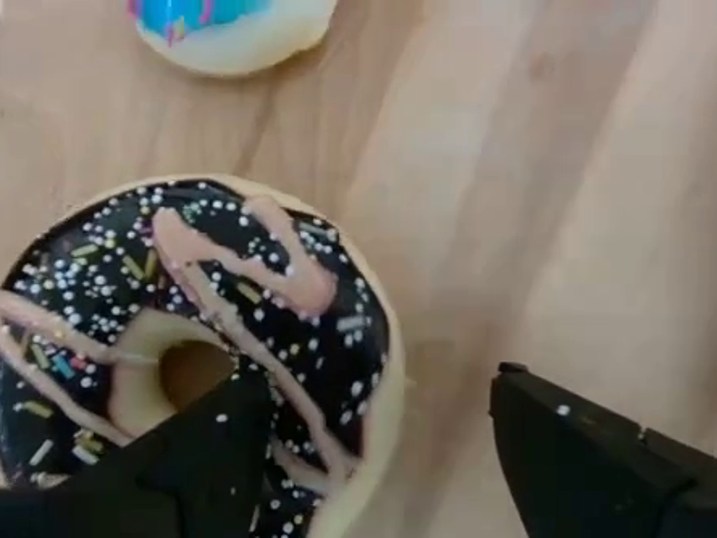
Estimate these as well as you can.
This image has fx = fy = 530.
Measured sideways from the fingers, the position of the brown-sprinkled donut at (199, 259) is 3cm left.
